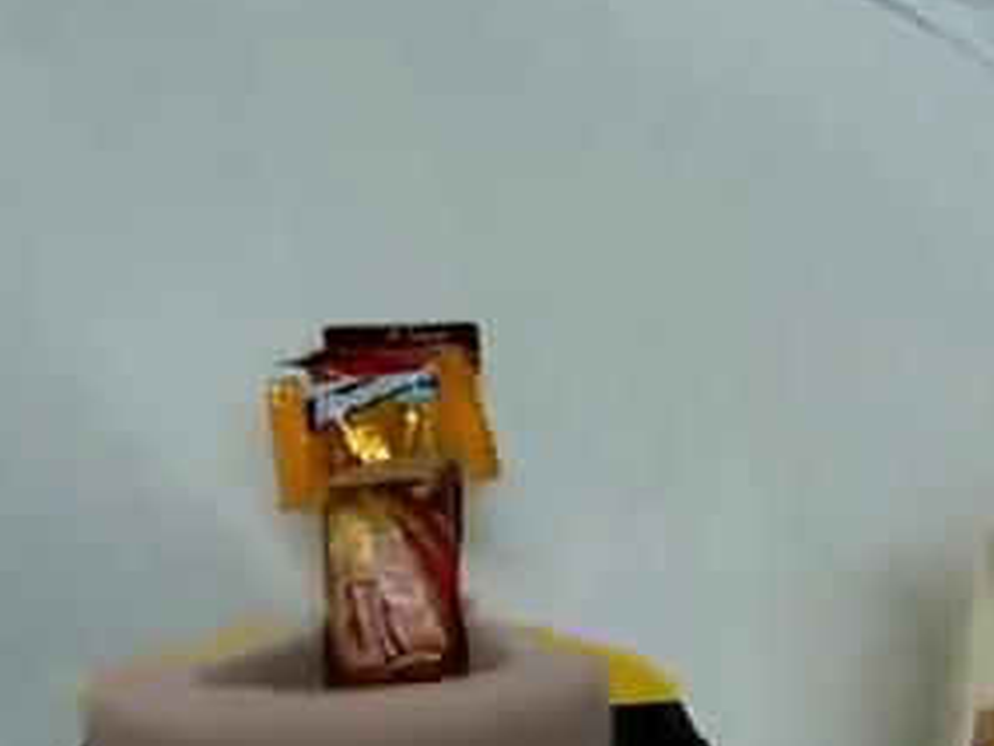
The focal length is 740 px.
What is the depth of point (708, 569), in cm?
14.7
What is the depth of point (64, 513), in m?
0.17
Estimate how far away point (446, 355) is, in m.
0.14
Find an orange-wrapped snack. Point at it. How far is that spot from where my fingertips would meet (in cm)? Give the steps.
Where the fingertips would meet: pixel (459, 590), depth ~ 12.8 cm
Orange-wrapped snack: pixel (390, 394), depth ~ 13.7 cm
Forward = object depth - fingertip depth = 13.7 - 12.8 = 0.9 cm
Right of the fingertips ~ -1.3 cm
Down from the fingertips ~ -3.6 cm
Total distance = sqrt(forward**2 + right**2 + down**2) = sqrt(0.9**2 + (-1.3)**2 + (-3.6)**2) = 3.9 cm
